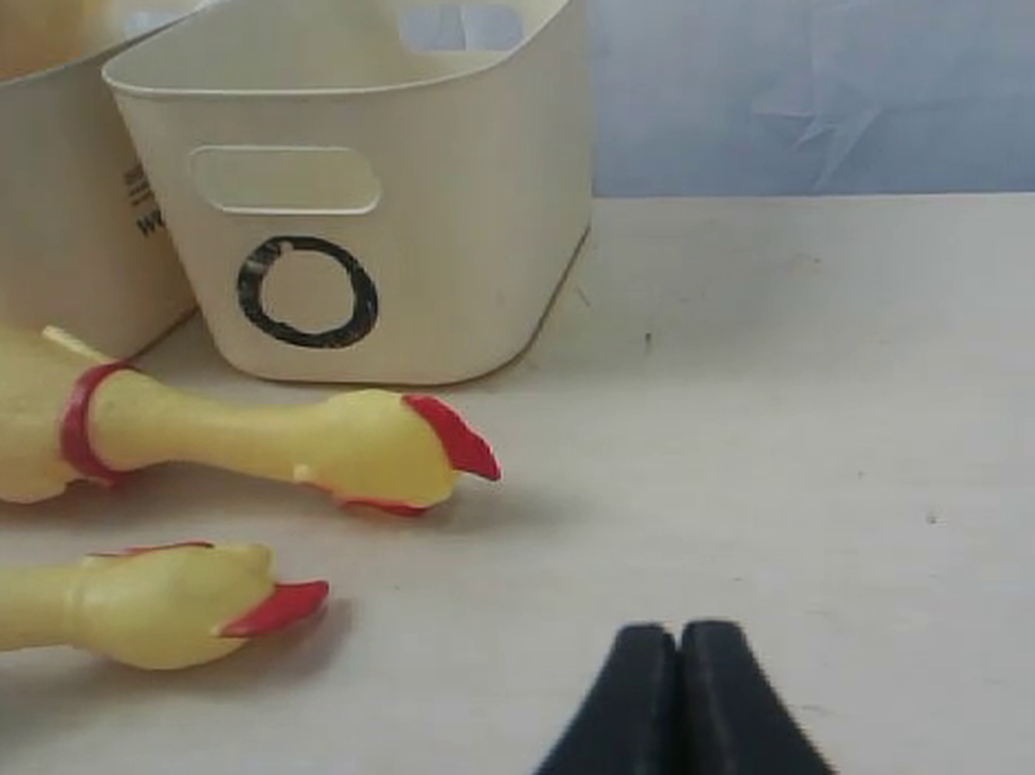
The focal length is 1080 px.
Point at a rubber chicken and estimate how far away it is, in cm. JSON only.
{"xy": [164, 606], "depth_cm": 34.3}
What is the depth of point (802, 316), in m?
0.549
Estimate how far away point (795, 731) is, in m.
0.093
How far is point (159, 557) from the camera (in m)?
0.356
